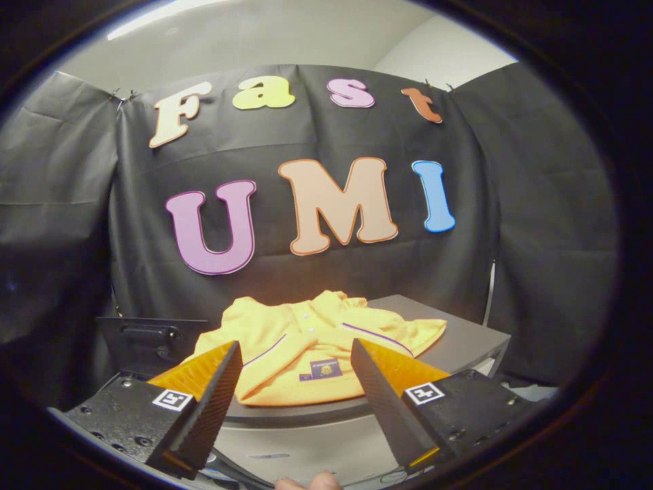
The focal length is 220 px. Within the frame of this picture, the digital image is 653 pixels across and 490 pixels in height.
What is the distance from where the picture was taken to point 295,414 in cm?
12.2

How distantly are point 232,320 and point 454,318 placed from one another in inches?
12.23

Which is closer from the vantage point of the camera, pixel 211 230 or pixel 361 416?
pixel 361 416

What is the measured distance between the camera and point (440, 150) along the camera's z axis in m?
0.746

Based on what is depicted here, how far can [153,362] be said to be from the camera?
336 millimetres

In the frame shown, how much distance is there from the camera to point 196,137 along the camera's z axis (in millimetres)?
547

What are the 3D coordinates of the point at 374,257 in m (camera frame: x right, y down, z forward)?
(0.141, 0.041, 0.643)

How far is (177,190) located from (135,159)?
25.0cm

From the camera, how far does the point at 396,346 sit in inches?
7.74

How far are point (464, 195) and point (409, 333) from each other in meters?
0.781

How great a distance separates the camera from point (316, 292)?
2.036ft

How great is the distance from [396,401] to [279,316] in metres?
0.247

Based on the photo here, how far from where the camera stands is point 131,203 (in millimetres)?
502

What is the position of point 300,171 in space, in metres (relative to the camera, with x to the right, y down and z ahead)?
(-0.065, -0.232, 0.577)

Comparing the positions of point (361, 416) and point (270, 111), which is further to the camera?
point (270, 111)

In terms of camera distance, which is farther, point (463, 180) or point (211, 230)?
point (463, 180)

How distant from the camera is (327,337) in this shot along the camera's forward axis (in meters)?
0.229
